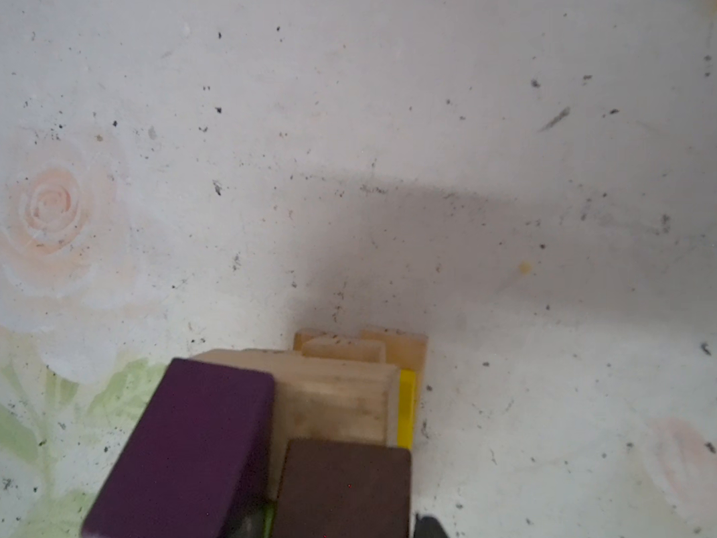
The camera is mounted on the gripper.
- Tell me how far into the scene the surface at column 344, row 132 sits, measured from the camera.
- Maybe 0.180 metres.
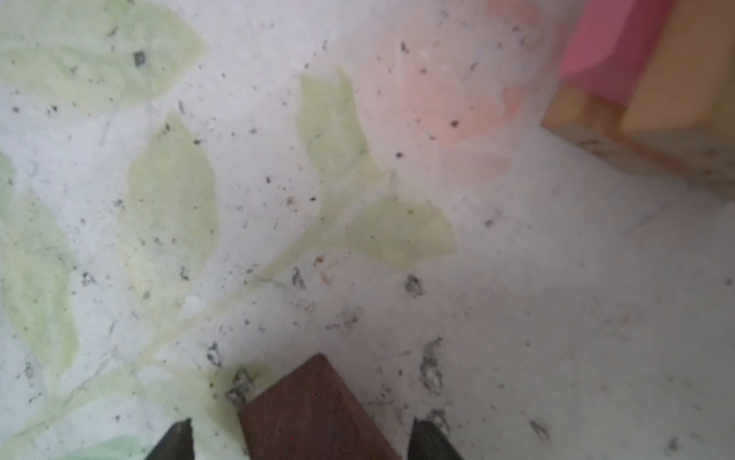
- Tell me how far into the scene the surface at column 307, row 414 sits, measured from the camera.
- Maybe 0.096 metres.
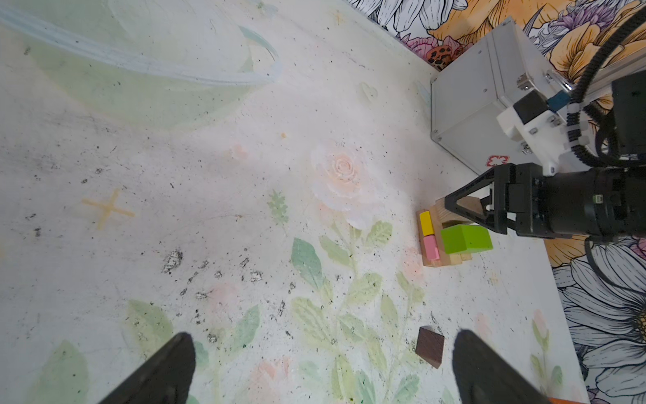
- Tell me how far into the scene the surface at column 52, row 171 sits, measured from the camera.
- Maybe 0.202 metres.
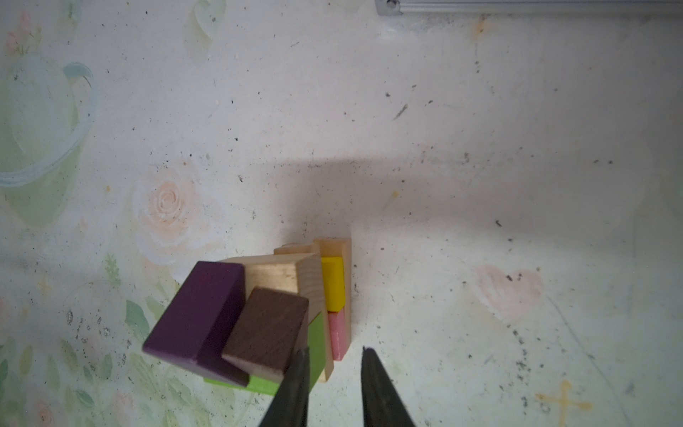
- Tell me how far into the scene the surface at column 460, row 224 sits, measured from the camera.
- Maybe 0.150 metres.
